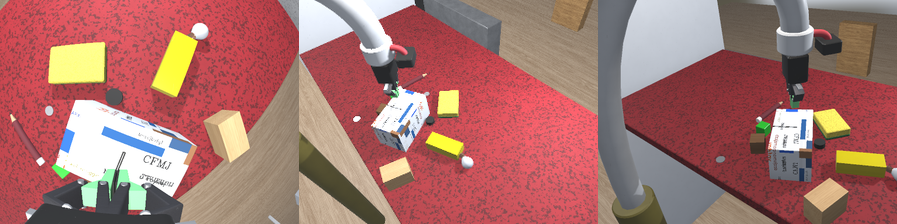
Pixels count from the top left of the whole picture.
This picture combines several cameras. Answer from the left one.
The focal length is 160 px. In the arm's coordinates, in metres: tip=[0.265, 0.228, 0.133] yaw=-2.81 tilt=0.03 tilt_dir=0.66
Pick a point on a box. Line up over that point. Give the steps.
Box: at (123, 147)
Going straight down, the gripper lands at: (122, 155)
Gap right in the image ≈ 0.000 m
Gap up in the image ≈ 0.010 m
Image right, in the arm's axes = (cos(yaw), sin(yaw)) = (cos(-2.81), sin(-2.81)) = (-0.946, -0.326)
Image up, in the arm's axes = (-sin(yaw), cos(yaw)) = (0.326, -0.946)
Move = gap right × image right + gap up × image up = 0.000 × (-0.946, -0.326) + 0.010 × (0.326, -0.946) = (0.003, -0.009) m
New position = tip + move = (0.265, 0.228) + (0.003, -0.009) = (0.268, 0.219) m
Length of the move = √(0.003² + (-0.009)²) = 0.009 m
Already lined up (within 0.02 m)? 0.009 < 0.02, so yes
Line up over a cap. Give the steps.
Cap: at (114, 97)
Going straight down, the gripper lands at: (122, 155)
Gap right in the image ≈ -0.021 m
Gap up in the image ≈ 0.071 m
Image right, in the arm's axes = (cos(yaw), sin(yaw)) = (cos(-2.81), sin(-2.81)) = (-0.946, -0.326)
Image up, in the arm's axes = (-sin(yaw), cos(yaw)) = (0.326, -0.946)
Move = gap right × image right + gap up × image up = -0.021 × (-0.946, -0.326) + 0.071 × (0.326, -0.946) = (0.043, -0.060) m
New position = tip + move = (0.265, 0.228) + (0.043, -0.060) = (0.308, 0.168) m
Length of the move = √(0.043² + (-0.060)²) = 0.074 m
Already lined up (within 0.02 m)? 0.074 ≥ 0.02, so no
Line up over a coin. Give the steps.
Coin: at (49, 110)
Going straight down, the gripper lands at: (122, 155)
Gap right in the image ≈ -0.147 m
Gap up in the image ≈ 0.043 m
Image right, in the arm's axes = (cos(yaw), sin(yaw)) = (cos(-2.81), sin(-2.81)) = (-0.946, -0.326)
Image up, in the arm's axes = (-sin(yaw), cos(yaw)) = (0.326, -0.946)
Move = gap right × image right + gap up × image up = -0.147 × (-0.946, -0.326) + 0.043 × (0.326, -0.946) = (0.153, 0.007) m
New position = tip + move = (0.265, 0.228) + (0.153, 0.007) = (0.418, 0.235) m
Length of the move = √(0.153² + 0.007²) = 0.153 m
Already lined up (within 0.02 m)? 0.153 ≥ 0.02, so no
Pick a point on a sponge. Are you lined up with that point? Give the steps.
Sponge: at (78, 64)
Going straight down, the gripper lands at: (122, 155)
Gap right in the image ≈ -0.081 m
Gap up in the image ≈ 0.124 m
Image right, in the arm's axes = (cos(yaw), sin(yaw)) = (cos(-2.81), sin(-2.81)) = (-0.946, -0.326)
Image up, in the arm's axes = (-sin(yaw), cos(yaw)) = (0.326, -0.946)
Move = gap right × image right + gap up × image up = -0.081 × (-0.946, -0.326) + 0.124 × (0.326, -0.946) = (0.117, -0.091) m
New position = tip + move = (0.265, 0.228) + (0.117, -0.091) = (0.382, 0.137) m
Length of the move = √(0.117² + (-0.091)²) = 0.148 m
Lined up (within 0.02 m)? 0.148 ≥ 0.02, so no
